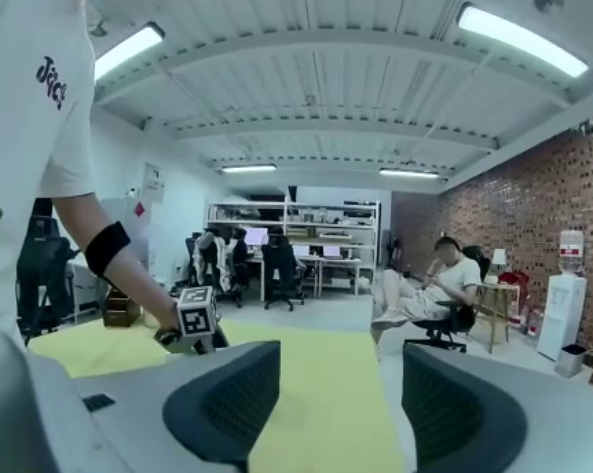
Estimate, in the real 3D scene, the distance from the spot at <387, 209> to the spot at <318, 90>.
1) 3.55 m 2) 2.27 m 3) 5.56 m
=> 1) 3.55 m
Would you say the spot at <429, 285> or the spot at <318, 90> is farther from the camera?
1) the spot at <429, 285> 2) the spot at <318, 90>
=> 2) the spot at <318, 90>
The spot at <520, 348> is how far from the camera?
1) 0.43 m 2) 1.18 m 3) 0.71 m 4) 0.26 m
=> 2) 1.18 m
Could you check which is nearer to the camera, the spot at <204, 322> or the spot at <289, 87>?
1) the spot at <204, 322> 2) the spot at <289, 87>
=> 1) the spot at <204, 322>
How far from the camera would you say the spot at <387, 209> is?
1) 7.13 m 2) 4.88 m
=> 2) 4.88 m
Distance from camera to the spot at <249, 113>: does it exceed 2 m?
1) No 2) Yes
=> 2) Yes
how far is it the spot at <520, 348> to the spot at <249, 113>
1) 4.50 m 2) 2.23 m
=> 1) 4.50 m
Roughly how far is the spot at <289, 87> from the spot at <204, 322> in the actual scene?
1) 2.65 m 2) 5.32 m
=> 1) 2.65 m
